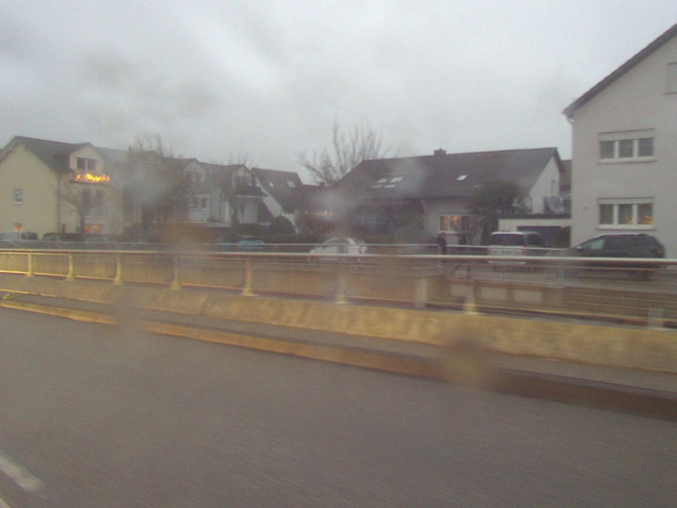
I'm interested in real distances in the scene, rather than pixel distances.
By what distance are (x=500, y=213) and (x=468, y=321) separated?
59.6 feet

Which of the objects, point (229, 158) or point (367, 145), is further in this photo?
point (229, 158)

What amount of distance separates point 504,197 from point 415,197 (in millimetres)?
8282

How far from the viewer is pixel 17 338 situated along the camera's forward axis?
8.77 metres

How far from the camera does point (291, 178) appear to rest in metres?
80.0

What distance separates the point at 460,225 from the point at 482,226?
532 cm

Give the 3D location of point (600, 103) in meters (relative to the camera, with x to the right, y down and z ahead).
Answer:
(11.32, -6.28, 23.17)

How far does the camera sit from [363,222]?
150ft

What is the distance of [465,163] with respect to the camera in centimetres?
4221

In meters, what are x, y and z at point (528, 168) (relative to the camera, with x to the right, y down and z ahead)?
(13.39, -5.80, 38.20)

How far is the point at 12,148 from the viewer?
49.1 metres

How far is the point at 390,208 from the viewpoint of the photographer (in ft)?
144

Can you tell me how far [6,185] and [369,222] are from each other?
32.1 metres

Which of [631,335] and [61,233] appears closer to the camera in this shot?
[631,335]

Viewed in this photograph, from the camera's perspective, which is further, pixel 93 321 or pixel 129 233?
pixel 129 233

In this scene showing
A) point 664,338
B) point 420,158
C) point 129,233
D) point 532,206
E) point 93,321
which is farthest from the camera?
point 420,158

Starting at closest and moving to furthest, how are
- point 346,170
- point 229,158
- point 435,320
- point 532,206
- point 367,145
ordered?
point 435,320 → point 346,170 → point 367,145 → point 229,158 → point 532,206

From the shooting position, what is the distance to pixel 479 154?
142 feet

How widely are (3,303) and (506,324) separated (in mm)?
11991

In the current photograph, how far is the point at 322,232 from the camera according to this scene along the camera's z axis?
114ft

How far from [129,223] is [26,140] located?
1295 cm

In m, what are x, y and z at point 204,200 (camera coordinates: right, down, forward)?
(-13.76, -5.43, 58.59)

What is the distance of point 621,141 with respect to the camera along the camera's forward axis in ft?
75.5
